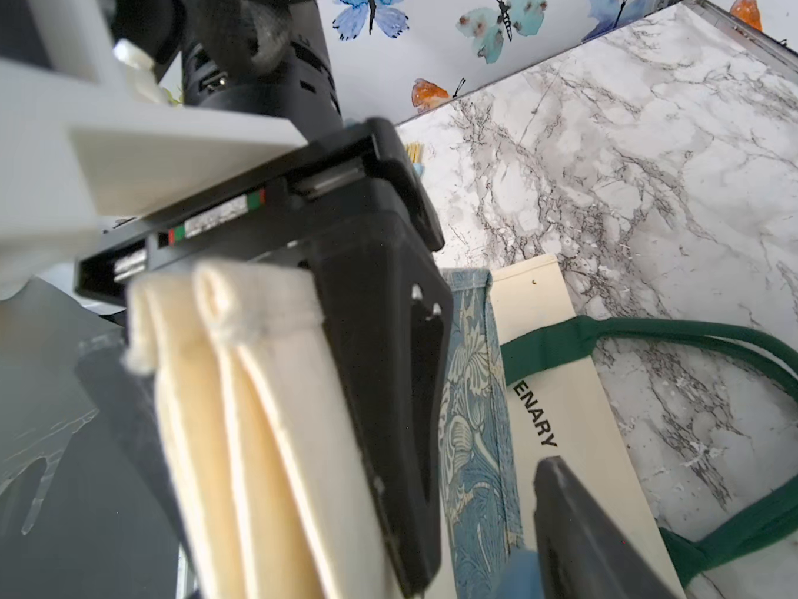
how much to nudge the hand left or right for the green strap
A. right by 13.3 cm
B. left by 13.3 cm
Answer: A
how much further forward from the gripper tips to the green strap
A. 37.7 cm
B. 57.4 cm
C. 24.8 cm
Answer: C
